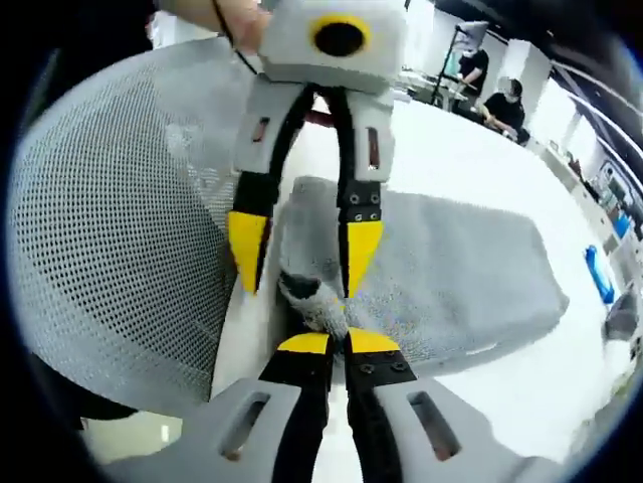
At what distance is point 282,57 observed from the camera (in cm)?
7.7

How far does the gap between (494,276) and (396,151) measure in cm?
24.7

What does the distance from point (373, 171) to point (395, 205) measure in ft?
0.406

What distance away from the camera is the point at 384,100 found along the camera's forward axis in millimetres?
112

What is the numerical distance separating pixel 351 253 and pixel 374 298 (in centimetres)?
5.7

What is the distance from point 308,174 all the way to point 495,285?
25.3 cm

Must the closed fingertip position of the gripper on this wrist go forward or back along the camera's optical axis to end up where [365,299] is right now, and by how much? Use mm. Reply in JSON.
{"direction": "forward", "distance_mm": 29}

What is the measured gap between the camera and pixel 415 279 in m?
0.173

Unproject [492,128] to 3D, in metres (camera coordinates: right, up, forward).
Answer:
(1.593, 1.057, 1.477)

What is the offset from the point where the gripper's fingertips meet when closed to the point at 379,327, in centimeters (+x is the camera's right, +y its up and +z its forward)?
(2.3, -1.3, 1.6)

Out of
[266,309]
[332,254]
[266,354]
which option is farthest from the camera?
[332,254]

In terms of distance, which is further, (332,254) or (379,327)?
(332,254)

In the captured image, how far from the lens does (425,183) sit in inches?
10.76

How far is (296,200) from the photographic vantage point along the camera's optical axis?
204 millimetres

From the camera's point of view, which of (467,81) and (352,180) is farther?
(467,81)

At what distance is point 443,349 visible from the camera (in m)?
0.133

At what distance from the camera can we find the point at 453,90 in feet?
5.372

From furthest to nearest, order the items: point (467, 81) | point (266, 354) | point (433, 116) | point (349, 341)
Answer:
point (467, 81)
point (433, 116)
point (266, 354)
point (349, 341)

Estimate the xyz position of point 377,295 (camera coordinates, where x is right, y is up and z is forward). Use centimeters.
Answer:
(3.5, -4.8, 15.9)

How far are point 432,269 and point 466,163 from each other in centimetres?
30.3

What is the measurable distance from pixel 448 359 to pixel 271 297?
148 millimetres

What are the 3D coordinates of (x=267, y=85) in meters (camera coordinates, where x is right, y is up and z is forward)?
(-0.039, 0.088, 0.099)

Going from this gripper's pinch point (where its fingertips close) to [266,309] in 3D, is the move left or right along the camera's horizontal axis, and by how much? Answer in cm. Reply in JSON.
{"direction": "left", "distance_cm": 6.1}

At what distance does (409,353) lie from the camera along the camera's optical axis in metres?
0.131

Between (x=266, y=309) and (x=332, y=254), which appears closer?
(x=266, y=309)

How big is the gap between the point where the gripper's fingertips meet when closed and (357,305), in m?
0.026

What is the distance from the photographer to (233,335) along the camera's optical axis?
0.130 metres
